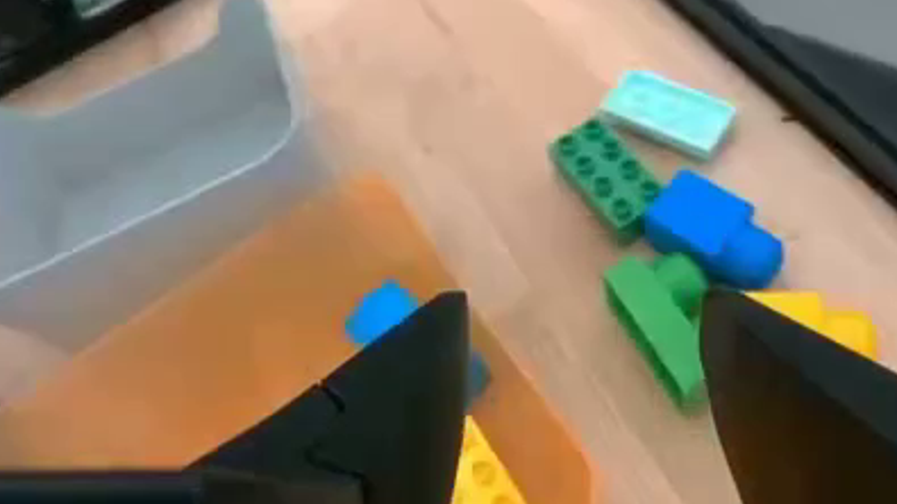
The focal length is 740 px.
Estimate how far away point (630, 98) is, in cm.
39.2
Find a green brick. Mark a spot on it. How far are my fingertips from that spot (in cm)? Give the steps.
Where the fingertips would meet: at (583, 317), depth ≈ 10.9 cm
Green brick: at (591, 155), depth ≈ 36.9 cm
Forward = object depth − fingertip depth = 36.9 − 10.9 = 26.0 cm
Right of the fingertips ≈ 2.9 cm
Down from the fingertips ≈ -3.7 cm
Distance = √(forward² + right² + down²) = √(26.0² + 2.9² + (-3.7)²) = 26.4 cm
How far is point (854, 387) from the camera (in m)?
0.072
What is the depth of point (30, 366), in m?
0.399
